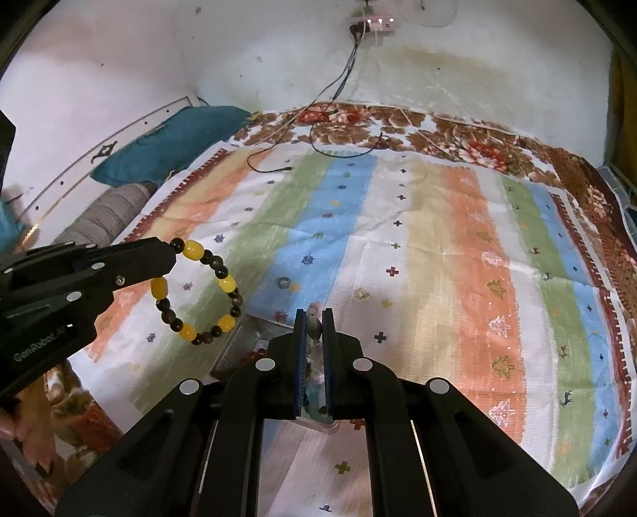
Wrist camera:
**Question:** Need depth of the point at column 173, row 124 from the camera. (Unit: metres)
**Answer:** 0.777 metres

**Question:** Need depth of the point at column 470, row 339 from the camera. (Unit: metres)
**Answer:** 0.275 metres

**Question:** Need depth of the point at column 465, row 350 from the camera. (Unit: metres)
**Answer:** 0.265 metres

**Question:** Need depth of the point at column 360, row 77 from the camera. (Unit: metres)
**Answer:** 0.751 metres

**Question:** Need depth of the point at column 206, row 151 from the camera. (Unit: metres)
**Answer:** 0.796 metres

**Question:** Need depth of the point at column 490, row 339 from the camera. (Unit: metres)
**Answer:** 0.269 metres

